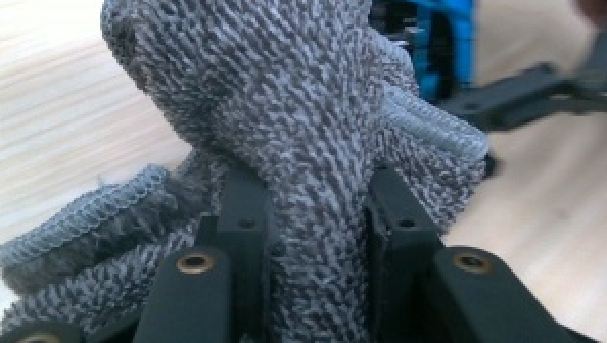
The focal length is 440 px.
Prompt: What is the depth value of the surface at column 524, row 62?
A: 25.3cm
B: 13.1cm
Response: A

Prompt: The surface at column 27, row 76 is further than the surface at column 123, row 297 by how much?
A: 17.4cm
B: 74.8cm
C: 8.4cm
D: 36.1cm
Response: C

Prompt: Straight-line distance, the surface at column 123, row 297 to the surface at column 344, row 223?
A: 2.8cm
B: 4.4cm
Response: B

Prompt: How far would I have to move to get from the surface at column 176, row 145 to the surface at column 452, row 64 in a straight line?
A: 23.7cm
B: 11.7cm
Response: B

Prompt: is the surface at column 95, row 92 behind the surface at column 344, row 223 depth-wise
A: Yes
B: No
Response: A

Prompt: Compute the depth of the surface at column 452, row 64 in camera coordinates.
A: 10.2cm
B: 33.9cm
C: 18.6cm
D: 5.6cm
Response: C

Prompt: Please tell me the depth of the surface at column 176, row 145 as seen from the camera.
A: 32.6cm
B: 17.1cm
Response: B

